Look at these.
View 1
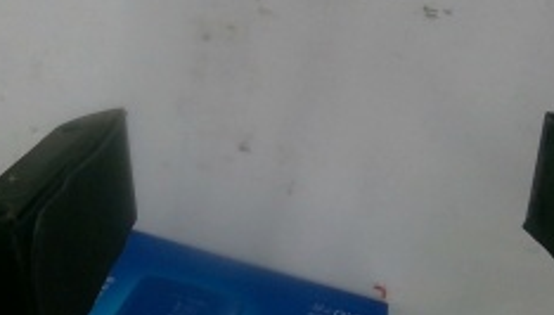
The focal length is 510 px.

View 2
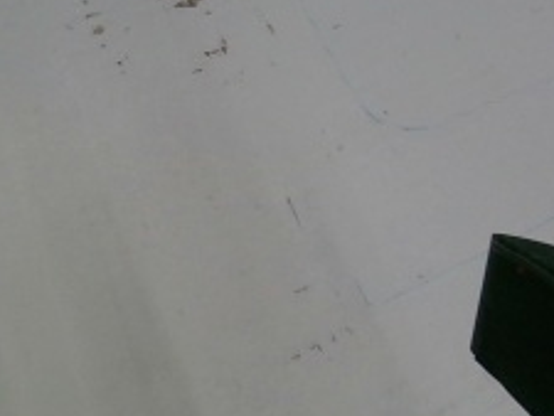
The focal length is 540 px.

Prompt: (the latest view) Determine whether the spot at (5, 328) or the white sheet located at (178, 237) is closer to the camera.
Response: The spot at (5, 328).

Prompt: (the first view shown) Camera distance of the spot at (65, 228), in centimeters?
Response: Approx. 8.0 cm.

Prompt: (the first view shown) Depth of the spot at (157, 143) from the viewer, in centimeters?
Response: Approx. 35.0 cm.

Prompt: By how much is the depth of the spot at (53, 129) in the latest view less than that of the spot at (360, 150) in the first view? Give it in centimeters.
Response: 7.4 cm.

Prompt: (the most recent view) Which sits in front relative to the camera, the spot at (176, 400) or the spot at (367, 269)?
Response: The spot at (176, 400).

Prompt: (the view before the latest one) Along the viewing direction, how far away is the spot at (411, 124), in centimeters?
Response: Approx. 31.4 cm.

